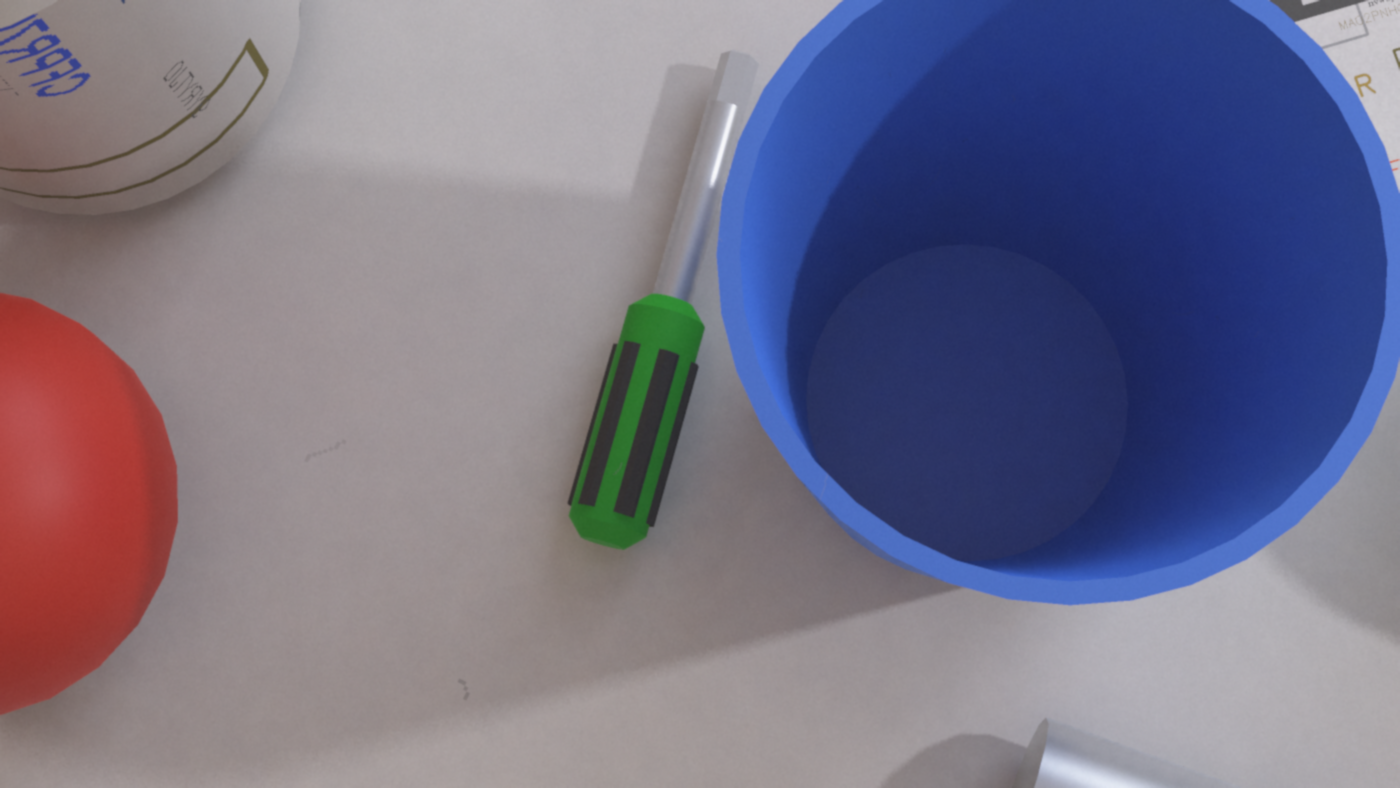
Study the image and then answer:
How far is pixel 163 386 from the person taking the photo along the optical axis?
0.399m

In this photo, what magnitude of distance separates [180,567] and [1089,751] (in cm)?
16.0

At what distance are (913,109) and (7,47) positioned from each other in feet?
0.430

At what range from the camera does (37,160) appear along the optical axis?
36.4cm

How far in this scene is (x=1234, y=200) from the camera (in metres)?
0.330

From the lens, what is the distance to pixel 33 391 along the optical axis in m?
0.341

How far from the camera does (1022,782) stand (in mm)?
376

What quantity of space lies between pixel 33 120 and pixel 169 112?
2.6cm

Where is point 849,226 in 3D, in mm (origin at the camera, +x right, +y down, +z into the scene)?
(24, -27, 365)

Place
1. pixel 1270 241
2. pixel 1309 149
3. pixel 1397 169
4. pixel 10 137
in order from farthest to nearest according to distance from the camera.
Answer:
pixel 1397 169
pixel 10 137
pixel 1270 241
pixel 1309 149

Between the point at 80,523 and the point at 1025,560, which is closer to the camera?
the point at 80,523

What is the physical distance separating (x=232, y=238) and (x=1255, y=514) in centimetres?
19.8

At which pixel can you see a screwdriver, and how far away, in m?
(659, 343), 0.385 m

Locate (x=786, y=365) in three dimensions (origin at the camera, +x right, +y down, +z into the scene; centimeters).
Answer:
(1.4, -0.4, 35.3)

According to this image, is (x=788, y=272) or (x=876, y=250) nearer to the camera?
(x=788, y=272)

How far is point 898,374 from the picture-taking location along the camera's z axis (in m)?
0.395

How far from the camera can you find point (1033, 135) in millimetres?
352

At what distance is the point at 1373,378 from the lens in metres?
0.286
